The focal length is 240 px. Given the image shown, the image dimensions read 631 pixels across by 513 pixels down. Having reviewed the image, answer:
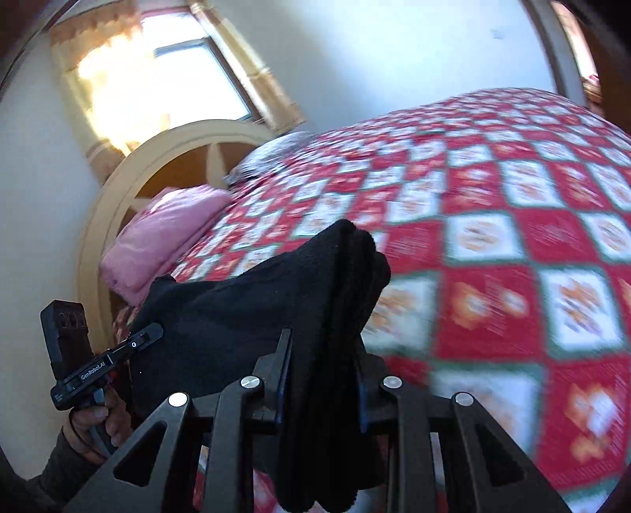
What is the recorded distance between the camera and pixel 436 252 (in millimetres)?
243

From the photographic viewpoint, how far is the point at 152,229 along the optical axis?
0.685 m

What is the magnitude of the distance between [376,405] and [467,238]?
0.233 metres

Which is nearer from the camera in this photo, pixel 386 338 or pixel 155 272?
pixel 386 338

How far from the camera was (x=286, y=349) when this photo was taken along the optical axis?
97mm

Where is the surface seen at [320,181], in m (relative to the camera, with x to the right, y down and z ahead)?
(0.007, -0.230, 0.593)

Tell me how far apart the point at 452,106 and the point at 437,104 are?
18.4 centimetres

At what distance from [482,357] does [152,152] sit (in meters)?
1.445

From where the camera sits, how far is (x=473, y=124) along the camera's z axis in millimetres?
471

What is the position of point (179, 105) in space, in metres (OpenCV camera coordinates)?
(-0.939, -1.129, 1.155)

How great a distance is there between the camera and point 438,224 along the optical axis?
0.905ft

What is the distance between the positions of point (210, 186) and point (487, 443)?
150.3cm

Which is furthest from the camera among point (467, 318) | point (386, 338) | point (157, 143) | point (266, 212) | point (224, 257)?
point (157, 143)

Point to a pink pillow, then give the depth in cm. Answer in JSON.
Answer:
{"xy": [166, 237], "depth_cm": 70.2}

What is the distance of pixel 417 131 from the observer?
60.0 centimetres

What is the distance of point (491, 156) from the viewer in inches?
12.41

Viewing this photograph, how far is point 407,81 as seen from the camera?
1.498 m

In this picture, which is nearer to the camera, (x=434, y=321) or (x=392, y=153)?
(x=434, y=321)

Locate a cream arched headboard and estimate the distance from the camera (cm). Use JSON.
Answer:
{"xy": [130, 186], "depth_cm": 87.4}
